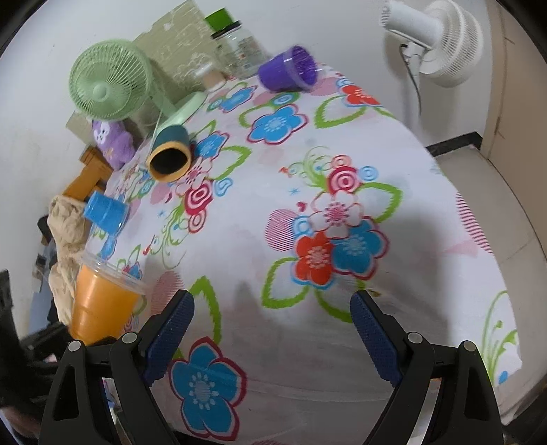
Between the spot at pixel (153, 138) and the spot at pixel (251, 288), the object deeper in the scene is the spot at pixel (153, 138).
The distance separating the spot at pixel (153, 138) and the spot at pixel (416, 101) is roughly 75.6 centimetres.
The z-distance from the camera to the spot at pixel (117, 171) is 57.3 centimetres.
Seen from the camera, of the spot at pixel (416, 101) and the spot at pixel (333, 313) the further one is the spot at pixel (416, 101).
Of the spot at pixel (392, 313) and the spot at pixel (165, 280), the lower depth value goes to the spot at pixel (392, 313).
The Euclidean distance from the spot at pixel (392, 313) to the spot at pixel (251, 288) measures 10.3 centimetres.
